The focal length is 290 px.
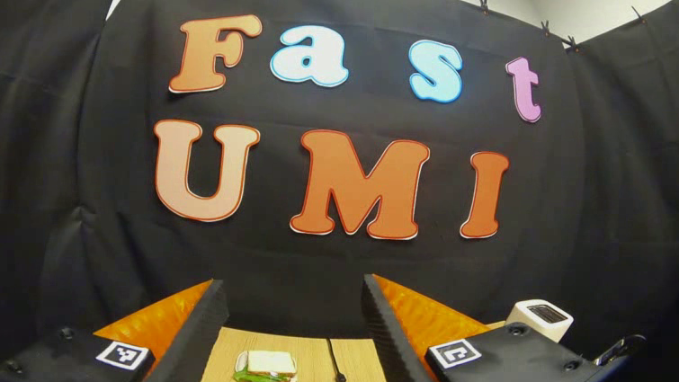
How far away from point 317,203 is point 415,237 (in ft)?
0.976

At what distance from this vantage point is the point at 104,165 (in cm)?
65.1

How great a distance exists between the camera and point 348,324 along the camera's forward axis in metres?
0.801

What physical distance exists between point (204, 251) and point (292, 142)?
435 millimetres

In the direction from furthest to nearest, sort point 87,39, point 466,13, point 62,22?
1. point 466,13
2. point 87,39
3. point 62,22

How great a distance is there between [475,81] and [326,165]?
56.4 centimetres

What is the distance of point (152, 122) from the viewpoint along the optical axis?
71.1cm

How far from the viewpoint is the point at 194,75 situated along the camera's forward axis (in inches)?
28.05

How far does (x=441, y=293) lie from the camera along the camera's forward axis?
80.3 centimetres

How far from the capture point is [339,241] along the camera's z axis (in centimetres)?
77.3

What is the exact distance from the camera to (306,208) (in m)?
0.755

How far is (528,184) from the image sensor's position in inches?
30.98

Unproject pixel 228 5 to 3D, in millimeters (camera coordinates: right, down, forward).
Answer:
(-354, -715, 734)

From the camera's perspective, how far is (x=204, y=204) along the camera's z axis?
2.400 feet

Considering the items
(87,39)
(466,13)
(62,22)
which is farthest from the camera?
(466,13)

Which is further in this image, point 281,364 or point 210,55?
point 210,55

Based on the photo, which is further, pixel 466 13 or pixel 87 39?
pixel 466 13

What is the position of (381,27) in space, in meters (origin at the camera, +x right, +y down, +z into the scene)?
(0.160, -0.577, 0.772)

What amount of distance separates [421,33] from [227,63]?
63.5 centimetres

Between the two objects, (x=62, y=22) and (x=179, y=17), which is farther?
(x=179, y=17)

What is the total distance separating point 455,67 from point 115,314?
1427mm

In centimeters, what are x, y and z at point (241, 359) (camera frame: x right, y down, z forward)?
(-20.8, 48.3, 56.6)

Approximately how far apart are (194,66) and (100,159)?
44.9 centimetres
